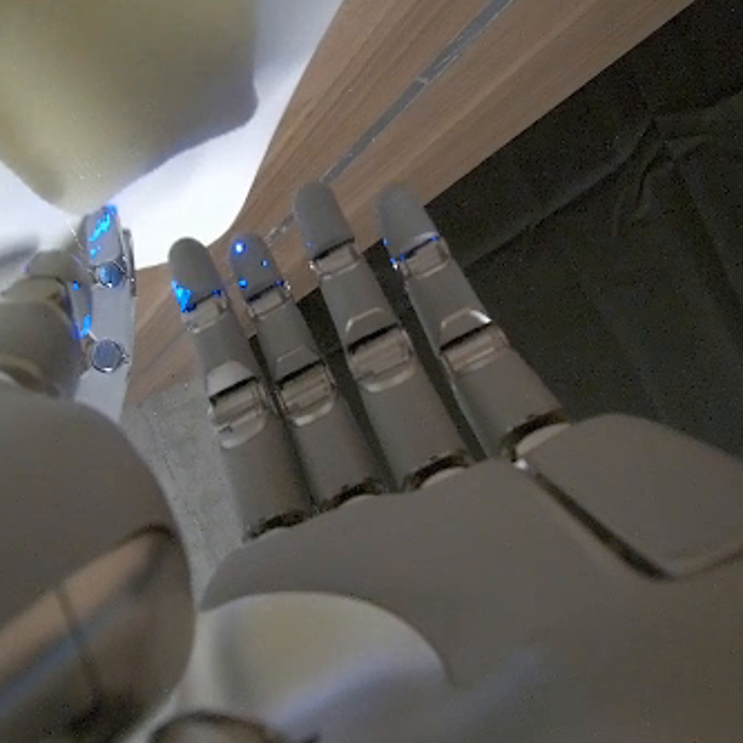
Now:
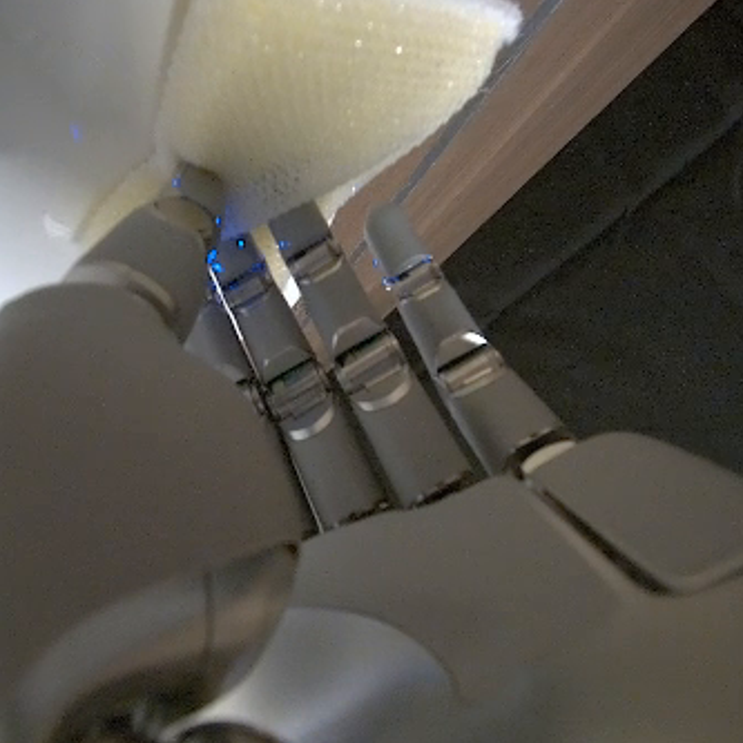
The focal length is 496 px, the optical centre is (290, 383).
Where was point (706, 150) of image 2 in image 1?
[597, 182]
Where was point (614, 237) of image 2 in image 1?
[517, 245]
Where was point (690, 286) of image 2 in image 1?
[569, 299]
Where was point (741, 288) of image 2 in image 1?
[606, 307]
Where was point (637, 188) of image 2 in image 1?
[541, 205]
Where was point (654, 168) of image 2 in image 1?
[557, 190]
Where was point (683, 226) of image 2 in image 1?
[571, 245]
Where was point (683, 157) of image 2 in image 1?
[580, 185]
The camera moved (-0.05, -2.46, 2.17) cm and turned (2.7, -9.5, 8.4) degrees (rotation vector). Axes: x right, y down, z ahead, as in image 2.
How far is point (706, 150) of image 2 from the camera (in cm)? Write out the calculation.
Match in image 1: (597, 182)
Lens distortion: small, but non-square pixels can throw off triangulation
Estimated depth ~ 39.5 cm
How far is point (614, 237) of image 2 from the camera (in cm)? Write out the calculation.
Match in image 1: (517, 245)
Lens distortion: small, but non-square pixels can throw off triangulation
Estimated depth ~ 47.2 cm
